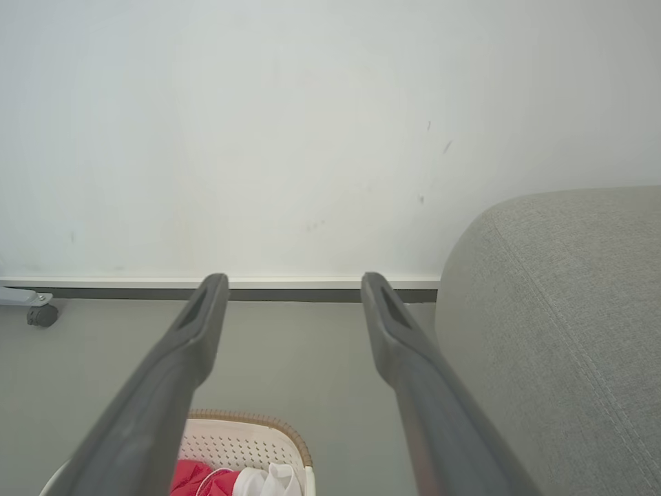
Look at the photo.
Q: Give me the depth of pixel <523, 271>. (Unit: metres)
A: 0.341 m.
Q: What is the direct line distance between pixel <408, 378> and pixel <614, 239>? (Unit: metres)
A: 0.353 m.
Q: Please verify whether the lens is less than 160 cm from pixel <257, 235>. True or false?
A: True.
